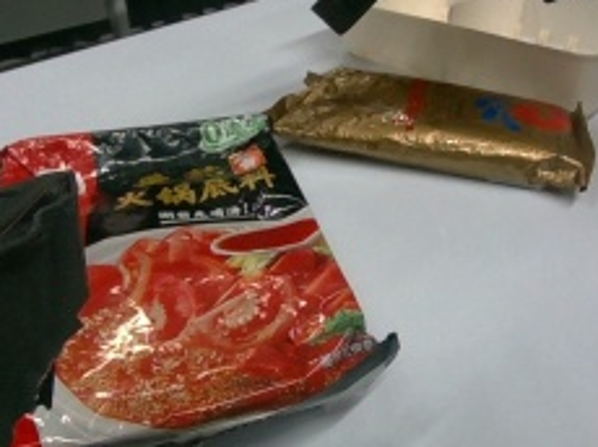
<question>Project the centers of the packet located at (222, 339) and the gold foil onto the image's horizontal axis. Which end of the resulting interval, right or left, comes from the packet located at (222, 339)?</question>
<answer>left</answer>
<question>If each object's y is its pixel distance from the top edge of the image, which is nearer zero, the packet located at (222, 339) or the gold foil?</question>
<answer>the gold foil</answer>
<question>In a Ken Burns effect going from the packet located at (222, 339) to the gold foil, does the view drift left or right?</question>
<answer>right</answer>
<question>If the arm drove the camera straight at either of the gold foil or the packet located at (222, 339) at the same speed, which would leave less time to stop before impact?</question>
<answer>the packet</answer>
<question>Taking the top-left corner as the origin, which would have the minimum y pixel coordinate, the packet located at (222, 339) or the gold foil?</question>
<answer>the gold foil</answer>
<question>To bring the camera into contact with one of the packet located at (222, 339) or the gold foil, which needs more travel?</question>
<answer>the gold foil</answer>
